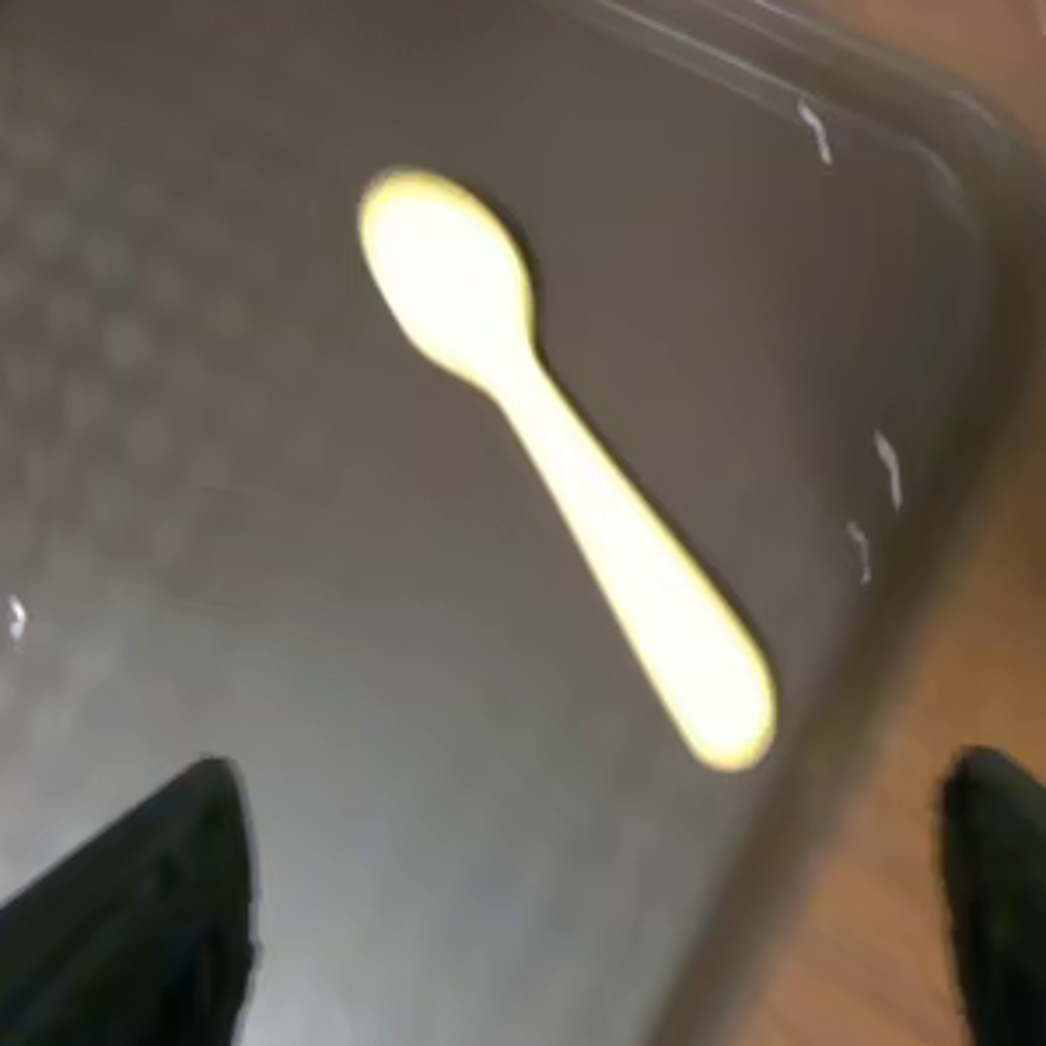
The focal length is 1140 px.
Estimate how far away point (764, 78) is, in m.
0.301
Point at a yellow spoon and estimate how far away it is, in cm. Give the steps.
Location: (449, 267)
Endpoints: (390, 174), (745, 764)
Size in the image = √((745 − 390)² + (764 − 174)²) = 689 px
Physical size ≈ 17.3 cm
Distance = focal length × physical size / size in the image = 1140 × 17.3 / 689 = 28.6 cm
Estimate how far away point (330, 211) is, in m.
0.295
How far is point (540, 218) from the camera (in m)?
0.294
